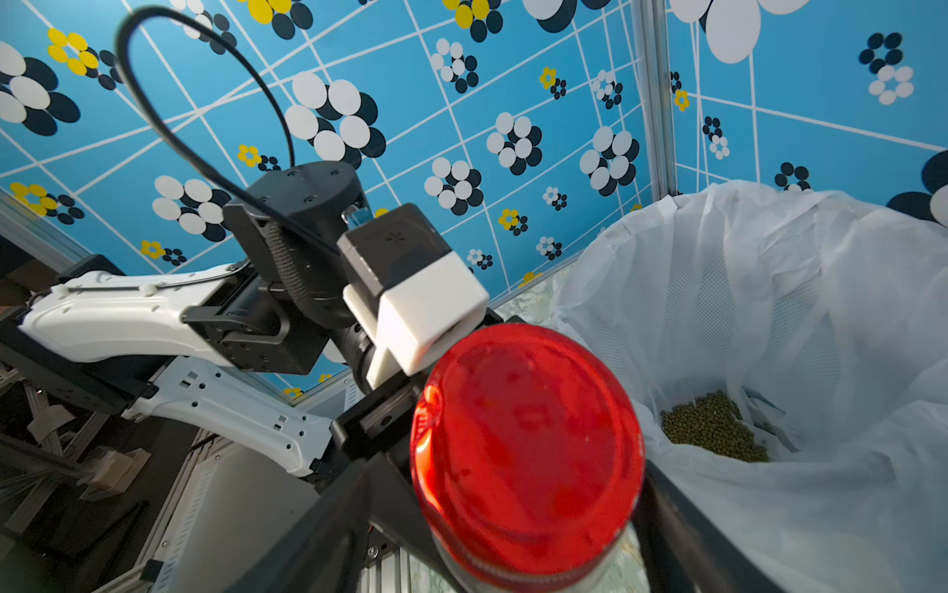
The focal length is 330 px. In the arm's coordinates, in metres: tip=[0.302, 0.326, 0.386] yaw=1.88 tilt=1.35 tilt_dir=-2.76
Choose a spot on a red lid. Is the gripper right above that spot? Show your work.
Red lid: at (528, 449)
Going straight down, the gripper lands at: (494, 478)
Gap right in the picture ≈ 0.016 m
Gap up in the picture ≈ -0.004 m
Picture right, in the arm's axes = (cos(yaw), sin(yaw)) = (cos(1.88), sin(1.88)) = (-0.304, 0.953)
Picture up, in the arm's axes = (-sin(yaw), cos(yaw)) = (-0.953, -0.304)
Move = gap right * picture right + gap up * picture up = 0.016 * (-0.304, 0.953) + (-0.004) * (-0.953, -0.304) = (-0.001, 0.016) m
Target = tip + move = (0.302, 0.326) + (-0.001, 0.016) = (0.301, 0.342) m
Distance to move = sqrt((-0.001)^2 + 0.016^2) = 0.016 m
Lined up (within 0.02 m)? 0.016 < 0.02, so yes
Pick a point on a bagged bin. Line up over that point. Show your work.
Bagged bin: at (778, 297)
Going straight down, the gripper lands at: (494, 478)
Gap right in the picture ≈ 0.211 m
Gap up in the picture ≈ 0.191 m
Picture right, in the arm's axes = (cos(yaw), sin(yaw)) = (cos(1.88), sin(1.88)) = (-0.304, 0.953)
Picture up, in the arm's axes = (-sin(yaw), cos(yaw)) = (-0.953, -0.304)
Move = gap right * picture right + gap up * picture up = 0.211 * (-0.304, 0.953) + 0.191 * (-0.953, -0.304) = (-0.246, 0.143) m
Target = tip + move = (0.302, 0.326) + (-0.246, 0.143) = (0.056, 0.469) m
Distance to move = sqrt((-0.246)^2 + 0.143^2) = 0.285 m
Lined up before the move (within 0.02 m)? 0.285 >= 0.02, so no
